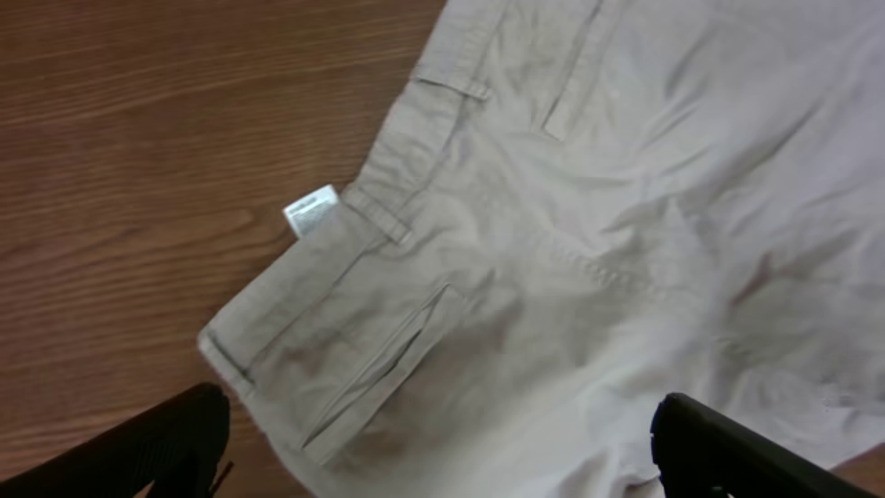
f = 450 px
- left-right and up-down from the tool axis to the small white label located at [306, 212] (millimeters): 96 to the left, then 42 down
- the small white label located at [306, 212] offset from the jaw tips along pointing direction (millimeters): 222
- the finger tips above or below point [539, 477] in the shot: above
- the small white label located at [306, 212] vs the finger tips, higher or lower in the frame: higher
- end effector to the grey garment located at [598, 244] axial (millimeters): 221
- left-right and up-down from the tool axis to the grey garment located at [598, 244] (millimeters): 111 to the right, then 66 down
